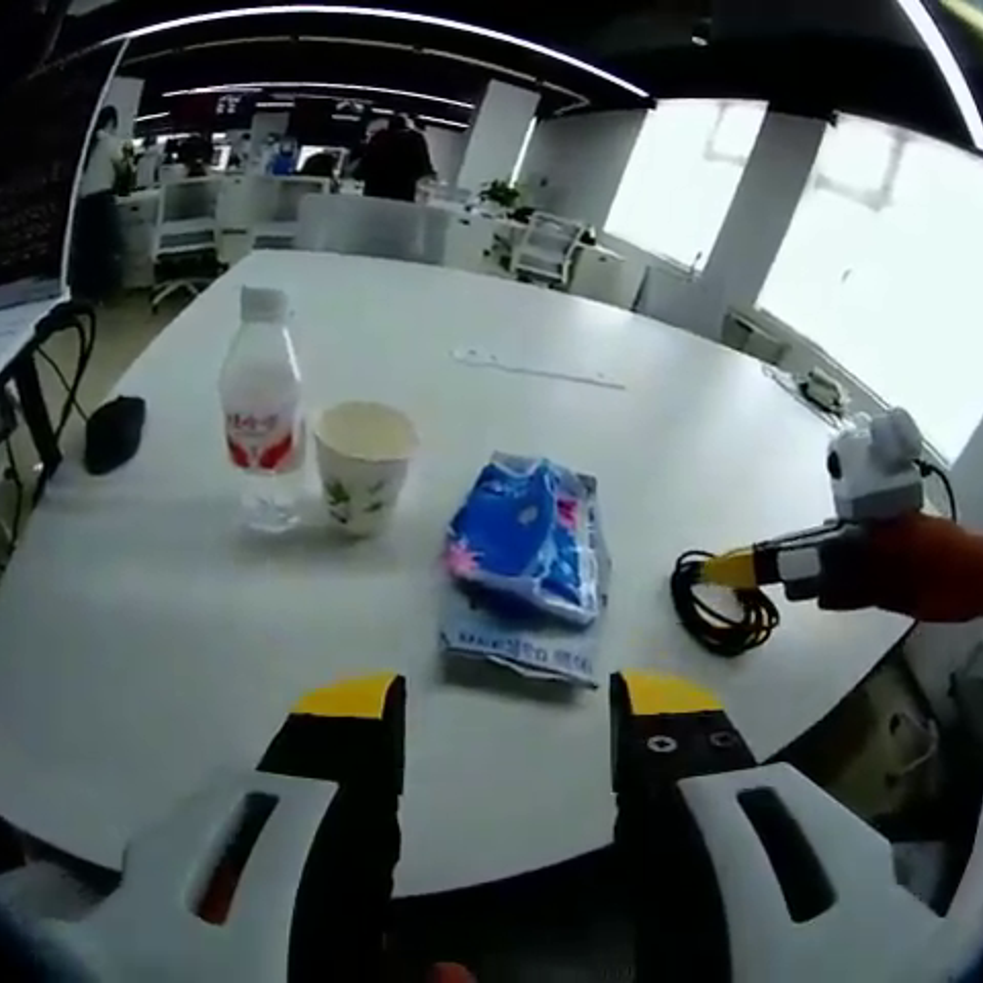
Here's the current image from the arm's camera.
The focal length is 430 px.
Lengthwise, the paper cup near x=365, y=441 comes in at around 4 inches.
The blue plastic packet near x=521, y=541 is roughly 4 inches across.
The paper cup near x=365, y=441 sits 11 inches from the camera.
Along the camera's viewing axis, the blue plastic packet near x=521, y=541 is 12 inches out.
